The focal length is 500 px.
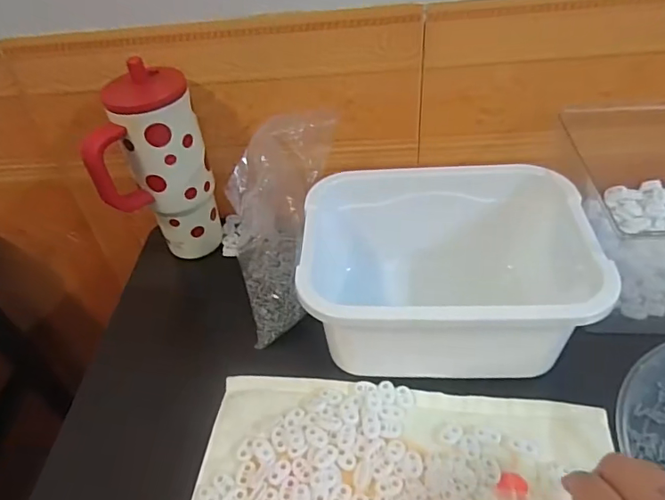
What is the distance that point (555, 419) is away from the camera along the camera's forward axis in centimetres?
43.8

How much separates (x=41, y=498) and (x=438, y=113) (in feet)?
1.805

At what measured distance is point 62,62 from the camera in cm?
58.9

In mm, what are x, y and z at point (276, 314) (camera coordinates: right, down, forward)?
(-59, 66, 516)

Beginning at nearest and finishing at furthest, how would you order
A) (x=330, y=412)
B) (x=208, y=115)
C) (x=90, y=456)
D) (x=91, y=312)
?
(x=330, y=412) → (x=90, y=456) → (x=208, y=115) → (x=91, y=312)

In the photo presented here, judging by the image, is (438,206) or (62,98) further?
(62,98)

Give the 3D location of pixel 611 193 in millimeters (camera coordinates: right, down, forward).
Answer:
(318, -65, 588)

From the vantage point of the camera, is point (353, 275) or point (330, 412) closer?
point (330, 412)

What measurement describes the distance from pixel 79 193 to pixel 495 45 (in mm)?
563

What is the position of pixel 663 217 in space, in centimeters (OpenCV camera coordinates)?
(36.0, -3.6, 56.2)

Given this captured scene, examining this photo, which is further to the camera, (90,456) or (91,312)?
(91,312)

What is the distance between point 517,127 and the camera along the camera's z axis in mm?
571

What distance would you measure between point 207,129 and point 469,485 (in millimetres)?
457

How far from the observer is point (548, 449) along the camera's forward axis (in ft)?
1.368

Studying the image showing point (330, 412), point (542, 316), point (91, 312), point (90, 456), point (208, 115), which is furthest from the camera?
point (91, 312)

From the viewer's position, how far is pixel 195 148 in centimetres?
53.5

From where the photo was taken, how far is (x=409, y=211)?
0.544 m

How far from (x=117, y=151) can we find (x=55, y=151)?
0.645 feet

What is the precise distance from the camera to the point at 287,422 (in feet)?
1.471

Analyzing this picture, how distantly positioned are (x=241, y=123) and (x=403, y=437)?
0.388 m

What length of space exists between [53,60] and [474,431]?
2.003 feet

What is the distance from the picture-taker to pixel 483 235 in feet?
1.769

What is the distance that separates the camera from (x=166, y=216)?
57.4 centimetres
